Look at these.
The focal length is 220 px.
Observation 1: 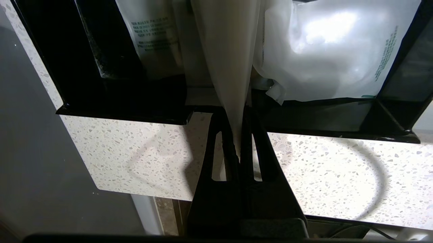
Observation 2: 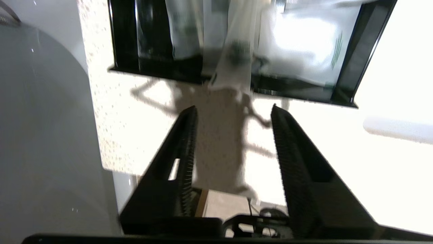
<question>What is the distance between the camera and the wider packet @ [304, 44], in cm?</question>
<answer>about 17.7 cm</answer>
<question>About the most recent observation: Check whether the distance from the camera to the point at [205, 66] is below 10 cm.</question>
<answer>no</answer>
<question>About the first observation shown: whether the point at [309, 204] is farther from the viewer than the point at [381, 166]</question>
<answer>yes</answer>
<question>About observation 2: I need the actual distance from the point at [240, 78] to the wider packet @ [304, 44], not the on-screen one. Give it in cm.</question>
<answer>about 5.8 cm</answer>
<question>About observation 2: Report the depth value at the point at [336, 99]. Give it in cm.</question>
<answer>about 17.6 cm</answer>
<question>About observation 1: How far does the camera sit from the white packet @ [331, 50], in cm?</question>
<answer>about 11.4 cm</answer>
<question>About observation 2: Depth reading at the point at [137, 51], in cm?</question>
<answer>about 21.7 cm</answer>
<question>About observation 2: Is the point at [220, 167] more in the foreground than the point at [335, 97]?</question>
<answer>no</answer>
